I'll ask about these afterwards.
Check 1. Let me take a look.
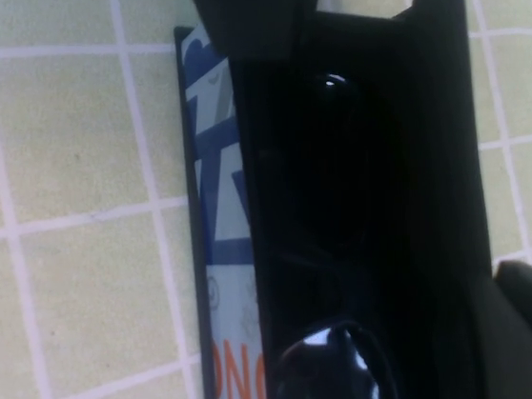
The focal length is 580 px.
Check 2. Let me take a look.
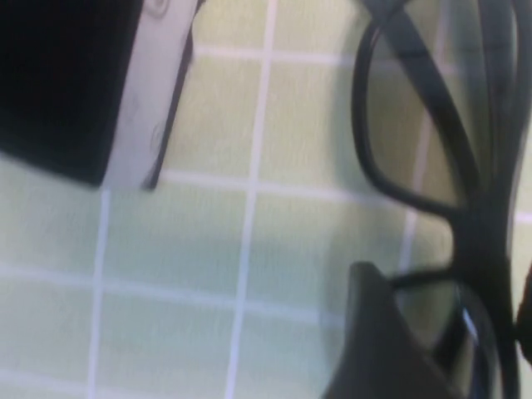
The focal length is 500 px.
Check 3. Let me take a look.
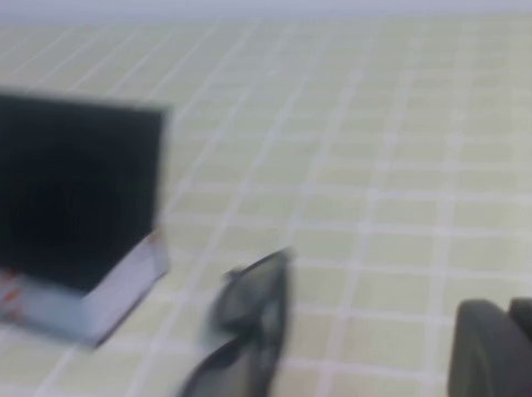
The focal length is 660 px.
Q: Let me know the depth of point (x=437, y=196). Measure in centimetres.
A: 48.6 centimetres
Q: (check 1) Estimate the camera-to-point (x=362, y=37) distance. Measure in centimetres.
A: 17.2 centimetres
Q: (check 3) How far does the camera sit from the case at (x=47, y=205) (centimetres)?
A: 42.0 centimetres
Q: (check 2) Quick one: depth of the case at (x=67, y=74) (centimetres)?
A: 12.9 centimetres
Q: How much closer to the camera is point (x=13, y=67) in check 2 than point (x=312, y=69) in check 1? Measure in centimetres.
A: 4.3 centimetres
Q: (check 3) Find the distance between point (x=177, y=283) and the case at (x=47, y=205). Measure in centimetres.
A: 9.6 centimetres
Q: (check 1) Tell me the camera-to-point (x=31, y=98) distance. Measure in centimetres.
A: 16.1 centimetres
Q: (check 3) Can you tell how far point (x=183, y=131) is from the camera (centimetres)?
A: 62.2 centimetres
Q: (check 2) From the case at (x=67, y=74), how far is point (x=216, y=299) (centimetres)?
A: 8.6 centimetres
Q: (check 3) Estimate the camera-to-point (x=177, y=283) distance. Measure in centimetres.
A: 43.2 centimetres
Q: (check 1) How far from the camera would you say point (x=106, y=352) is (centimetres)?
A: 16.4 centimetres
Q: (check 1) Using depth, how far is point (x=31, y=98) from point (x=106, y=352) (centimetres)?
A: 7.4 centimetres
